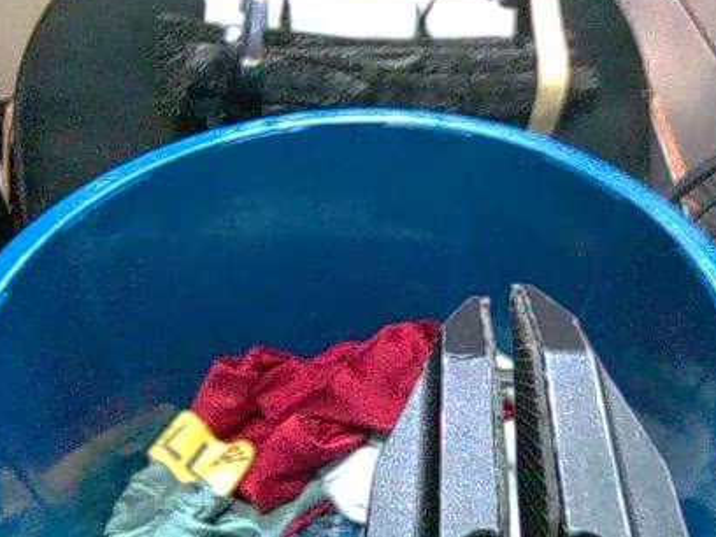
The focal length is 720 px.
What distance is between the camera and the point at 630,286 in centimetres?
34.2

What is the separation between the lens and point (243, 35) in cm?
39.1

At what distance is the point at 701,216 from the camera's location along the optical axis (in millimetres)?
555

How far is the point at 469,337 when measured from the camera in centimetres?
9.5

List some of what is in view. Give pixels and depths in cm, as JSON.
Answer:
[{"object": "red garment", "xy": [320, 395], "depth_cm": 41.8}]

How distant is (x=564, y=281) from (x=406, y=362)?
0.103 meters

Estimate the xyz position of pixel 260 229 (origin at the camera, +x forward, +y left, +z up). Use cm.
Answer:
(40.1, 5.4, 2.2)

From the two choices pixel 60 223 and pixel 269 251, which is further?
pixel 269 251

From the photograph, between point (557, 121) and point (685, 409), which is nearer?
point (685, 409)

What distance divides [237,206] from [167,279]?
5.3cm

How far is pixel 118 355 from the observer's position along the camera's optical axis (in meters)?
0.366

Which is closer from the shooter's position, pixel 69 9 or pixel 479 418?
pixel 479 418

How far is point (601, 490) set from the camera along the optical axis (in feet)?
0.235

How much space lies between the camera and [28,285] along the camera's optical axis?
0.299m

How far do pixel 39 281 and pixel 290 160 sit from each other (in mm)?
140

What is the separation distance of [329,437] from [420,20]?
0.804ft

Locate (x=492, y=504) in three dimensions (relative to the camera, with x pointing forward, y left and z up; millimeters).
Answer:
(73, -14, -24)

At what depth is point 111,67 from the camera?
44.1 cm
